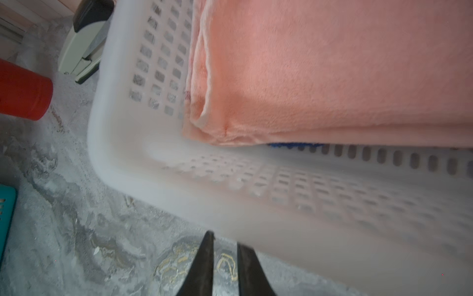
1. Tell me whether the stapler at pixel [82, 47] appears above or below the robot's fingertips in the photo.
Above
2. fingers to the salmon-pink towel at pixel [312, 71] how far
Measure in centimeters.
12.2cm
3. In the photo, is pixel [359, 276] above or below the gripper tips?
Below
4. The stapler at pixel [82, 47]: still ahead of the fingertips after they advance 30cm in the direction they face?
No
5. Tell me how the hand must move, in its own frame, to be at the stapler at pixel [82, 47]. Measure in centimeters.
22.1cm to the left, 9.9cm up, 23.8cm forward
